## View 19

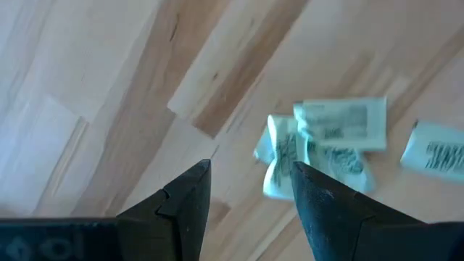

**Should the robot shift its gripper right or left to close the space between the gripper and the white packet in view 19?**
Right.

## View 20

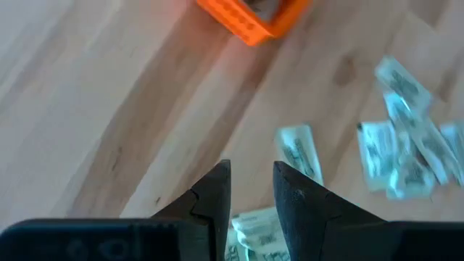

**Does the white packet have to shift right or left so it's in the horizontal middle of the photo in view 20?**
Left.

